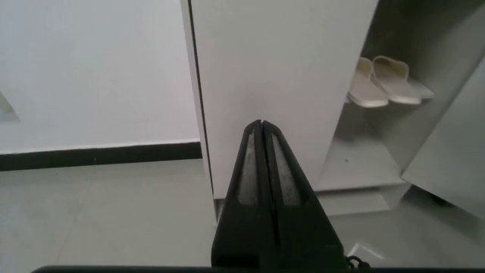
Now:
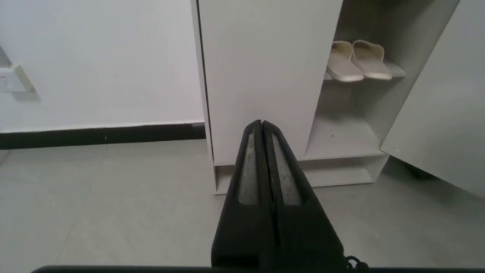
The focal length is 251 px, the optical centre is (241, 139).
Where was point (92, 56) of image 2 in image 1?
[75, 73]
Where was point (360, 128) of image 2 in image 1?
[377, 151]
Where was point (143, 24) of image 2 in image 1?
[132, 37]
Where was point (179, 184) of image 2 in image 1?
[175, 213]
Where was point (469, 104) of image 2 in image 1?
out of view
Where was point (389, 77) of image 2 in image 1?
[418, 102]
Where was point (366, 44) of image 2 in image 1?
[387, 60]
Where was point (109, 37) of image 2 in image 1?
[94, 52]
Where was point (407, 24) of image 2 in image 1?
[437, 38]
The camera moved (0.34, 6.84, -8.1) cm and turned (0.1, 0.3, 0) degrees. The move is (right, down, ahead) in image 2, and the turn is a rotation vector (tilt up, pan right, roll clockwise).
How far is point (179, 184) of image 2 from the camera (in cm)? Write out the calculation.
In image 1: (175, 213)
Lens distortion: small
Corrected for the turn = (175, 213) rotated by (-0.1, -0.3, 0) degrees = (174, 214)
Shift in y = 214 - 184 = 30 px
Pixels from centre = 214 - 139 = 75 px
Depth = (focal length · move down - pixels from centre · move ahead) / shift = (251 · 6.84 - 75 · (-8.1)) / 30 = (1716.84 - (-607.5)) / 30 = 2324.34 / 30 = 77.5 cm
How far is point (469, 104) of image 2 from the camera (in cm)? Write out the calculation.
In image 1: out of view, so can't triangulate
Depth ≈ 51.0 cm
